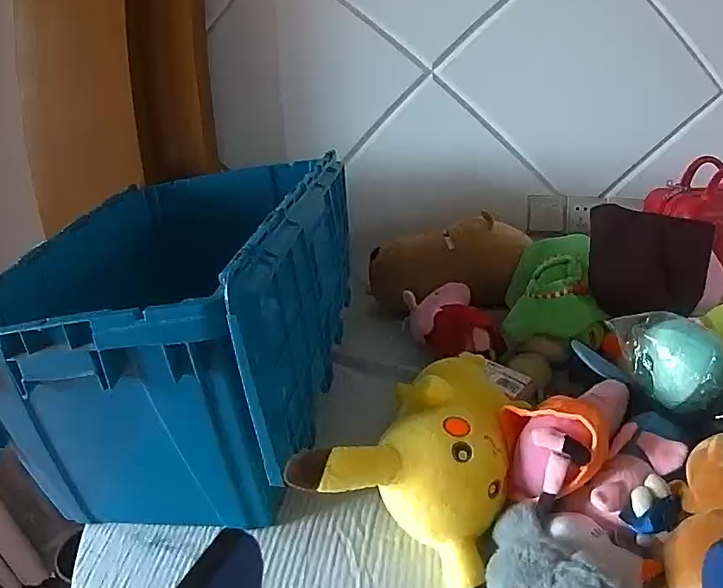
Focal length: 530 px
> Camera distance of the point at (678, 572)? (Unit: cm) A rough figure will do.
roughly 35 cm
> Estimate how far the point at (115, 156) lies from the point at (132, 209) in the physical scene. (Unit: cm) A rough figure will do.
roughly 14 cm
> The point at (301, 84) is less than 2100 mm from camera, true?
yep
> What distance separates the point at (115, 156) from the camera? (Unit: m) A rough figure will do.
roughly 0.97 m
